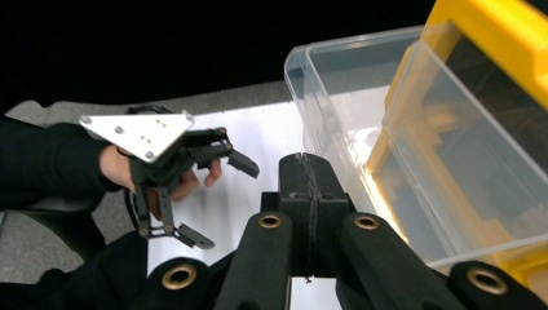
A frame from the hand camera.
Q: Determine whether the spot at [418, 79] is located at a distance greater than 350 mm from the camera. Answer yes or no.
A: No
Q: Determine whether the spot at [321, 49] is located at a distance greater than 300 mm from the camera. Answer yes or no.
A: No
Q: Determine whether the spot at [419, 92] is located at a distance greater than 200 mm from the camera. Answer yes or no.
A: No
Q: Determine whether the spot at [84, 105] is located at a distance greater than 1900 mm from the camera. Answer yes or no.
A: No
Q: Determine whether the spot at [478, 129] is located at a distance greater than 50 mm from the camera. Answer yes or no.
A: Yes
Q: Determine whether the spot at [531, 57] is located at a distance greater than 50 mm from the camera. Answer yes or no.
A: Yes
